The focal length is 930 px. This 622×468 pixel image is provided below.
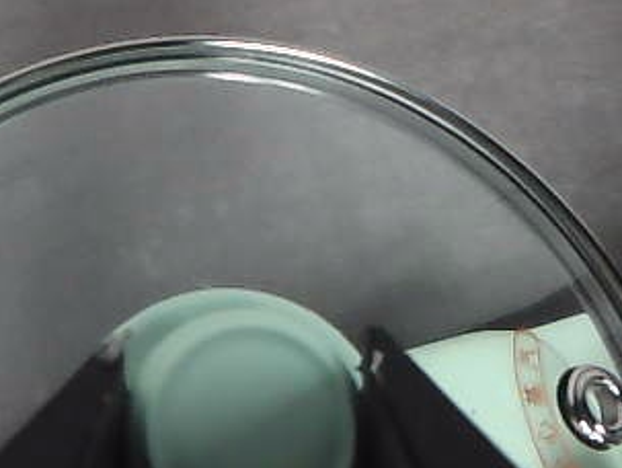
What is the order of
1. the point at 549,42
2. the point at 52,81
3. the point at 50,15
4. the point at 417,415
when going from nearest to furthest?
the point at 417,415 < the point at 52,81 < the point at 50,15 < the point at 549,42

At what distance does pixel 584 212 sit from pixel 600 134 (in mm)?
47

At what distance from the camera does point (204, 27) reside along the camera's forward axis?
1.599 feet

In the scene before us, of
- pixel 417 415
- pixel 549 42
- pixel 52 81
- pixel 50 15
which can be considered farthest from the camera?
pixel 549 42

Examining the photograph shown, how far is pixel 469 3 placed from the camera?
1.687 feet

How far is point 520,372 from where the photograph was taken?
0.169 m

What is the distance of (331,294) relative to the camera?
17.9 centimetres

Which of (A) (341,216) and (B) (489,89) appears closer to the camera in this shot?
(A) (341,216)

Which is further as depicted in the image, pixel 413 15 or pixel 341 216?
pixel 413 15

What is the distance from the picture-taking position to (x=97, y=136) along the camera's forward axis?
0.167 m

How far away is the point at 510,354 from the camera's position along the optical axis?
0.171 m

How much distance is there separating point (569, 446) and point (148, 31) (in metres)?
0.372

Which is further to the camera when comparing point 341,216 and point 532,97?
point 532,97

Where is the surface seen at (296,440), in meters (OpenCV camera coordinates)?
(-0.002, 0.023, 0.106)

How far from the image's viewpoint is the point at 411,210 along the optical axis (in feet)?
0.584

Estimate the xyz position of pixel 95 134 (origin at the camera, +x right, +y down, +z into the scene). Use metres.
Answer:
(-0.039, -0.018, 0.167)

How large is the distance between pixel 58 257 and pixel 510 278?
0.272ft

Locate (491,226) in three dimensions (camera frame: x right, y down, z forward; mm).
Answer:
(33, -2, 176)

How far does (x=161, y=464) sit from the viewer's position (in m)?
0.103

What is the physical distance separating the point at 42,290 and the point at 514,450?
88 millimetres

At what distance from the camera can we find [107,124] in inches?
6.59

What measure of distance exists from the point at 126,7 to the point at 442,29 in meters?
0.172

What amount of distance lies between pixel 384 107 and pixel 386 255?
0.028m
